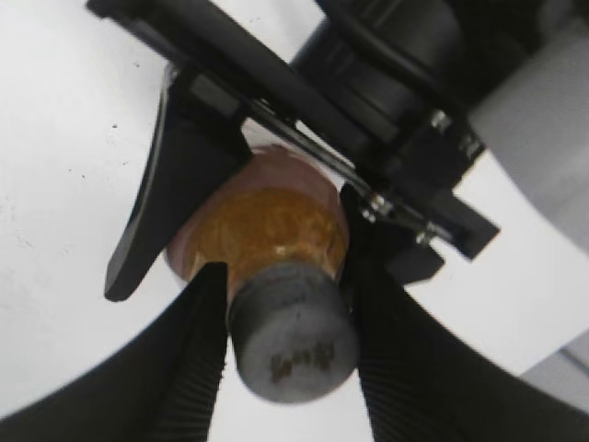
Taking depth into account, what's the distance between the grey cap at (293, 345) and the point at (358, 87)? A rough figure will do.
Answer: Roughly 6 cm.
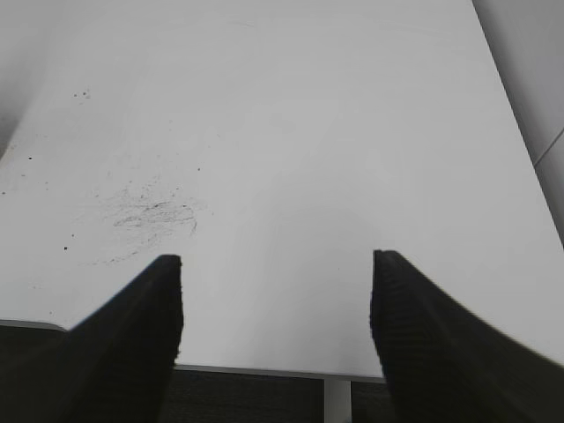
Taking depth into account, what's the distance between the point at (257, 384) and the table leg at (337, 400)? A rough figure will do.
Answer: Roughly 20 cm.
